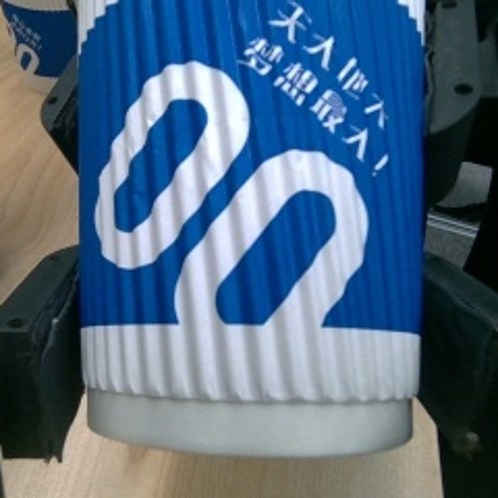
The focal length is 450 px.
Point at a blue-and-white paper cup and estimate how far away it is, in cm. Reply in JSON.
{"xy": [254, 96], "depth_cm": 5.9}
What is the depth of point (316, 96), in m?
0.059
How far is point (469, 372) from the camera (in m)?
0.069
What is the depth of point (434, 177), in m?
0.089
